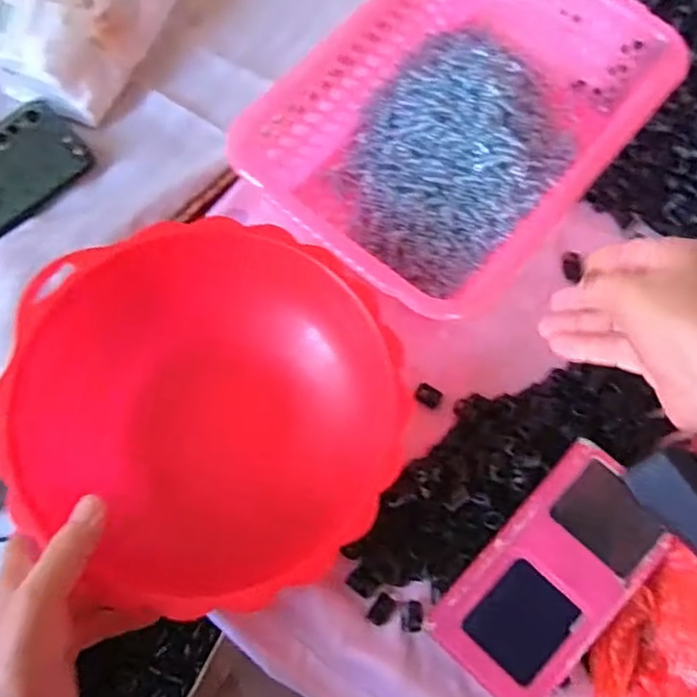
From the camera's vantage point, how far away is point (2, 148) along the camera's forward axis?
0.528 meters

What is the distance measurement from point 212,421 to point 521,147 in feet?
1.023

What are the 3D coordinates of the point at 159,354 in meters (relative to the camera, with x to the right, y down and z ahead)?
(-0.134, 0.006, 0.462)

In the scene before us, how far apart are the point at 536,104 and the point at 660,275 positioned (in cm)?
29.6

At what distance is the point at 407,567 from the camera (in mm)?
422

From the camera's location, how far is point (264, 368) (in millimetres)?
468

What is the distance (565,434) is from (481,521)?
0.275 ft

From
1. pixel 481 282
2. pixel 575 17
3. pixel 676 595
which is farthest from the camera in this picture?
pixel 575 17

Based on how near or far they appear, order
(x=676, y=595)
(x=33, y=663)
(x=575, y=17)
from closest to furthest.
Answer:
(x=33, y=663) → (x=676, y=595) → (x=575, y=17)

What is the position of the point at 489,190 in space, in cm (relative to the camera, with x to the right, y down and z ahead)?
(10.6, -11.6, 50.3)

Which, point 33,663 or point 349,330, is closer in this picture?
point 33,663

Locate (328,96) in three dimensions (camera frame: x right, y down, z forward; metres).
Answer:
(-0.016, -0.197, 0.537)

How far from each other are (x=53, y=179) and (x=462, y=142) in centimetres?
32.0

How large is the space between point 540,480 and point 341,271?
190 millimetres

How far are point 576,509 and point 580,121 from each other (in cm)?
32.6

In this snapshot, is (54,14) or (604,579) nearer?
(604,579)

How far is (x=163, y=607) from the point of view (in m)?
0.361

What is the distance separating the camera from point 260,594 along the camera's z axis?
36.7 cm

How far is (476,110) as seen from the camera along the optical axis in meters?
0.516

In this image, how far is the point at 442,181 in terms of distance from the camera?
0.508 m

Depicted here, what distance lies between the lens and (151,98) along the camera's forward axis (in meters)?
0.565

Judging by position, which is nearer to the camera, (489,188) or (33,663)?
(33,663)

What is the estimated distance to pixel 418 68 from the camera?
1.789 feet
